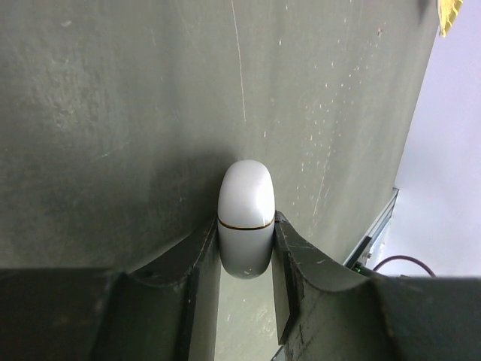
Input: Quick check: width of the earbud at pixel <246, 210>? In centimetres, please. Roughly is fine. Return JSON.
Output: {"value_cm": 2}
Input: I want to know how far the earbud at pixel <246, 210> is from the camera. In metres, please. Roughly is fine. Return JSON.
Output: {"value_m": 0.11}
